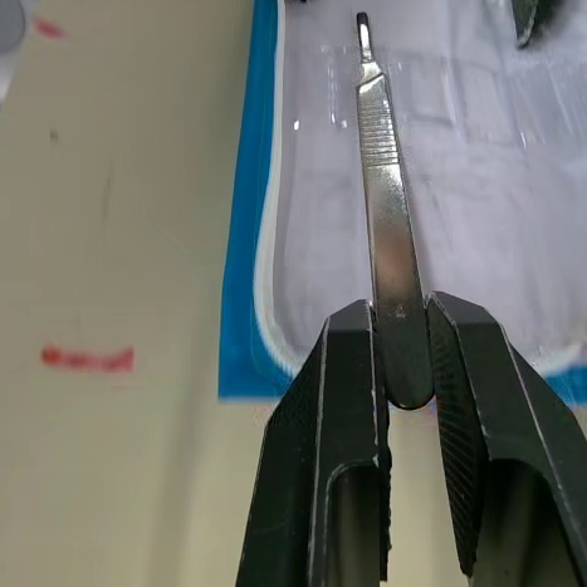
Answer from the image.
I need the width of the flat silver instrument at (384, 197). (Unit: cm)
1.0 centimetres.
From this vantage point, how far off is the flat silver instrument at (384, 197) (cm)?
12.2 centimetres.
